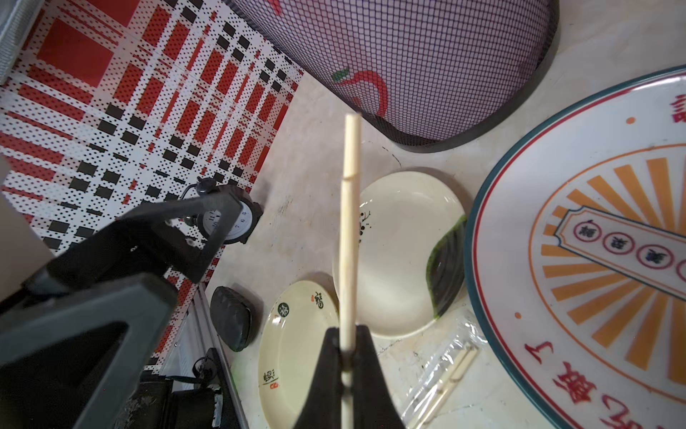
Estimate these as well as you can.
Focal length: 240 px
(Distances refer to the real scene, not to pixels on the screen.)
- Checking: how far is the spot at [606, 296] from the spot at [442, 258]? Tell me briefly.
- Around 3.8 inches.
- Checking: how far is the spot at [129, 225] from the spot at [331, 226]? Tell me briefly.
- Around 8.4 inches.
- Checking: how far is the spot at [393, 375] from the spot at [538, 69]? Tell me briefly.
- Around 10.7 inches.
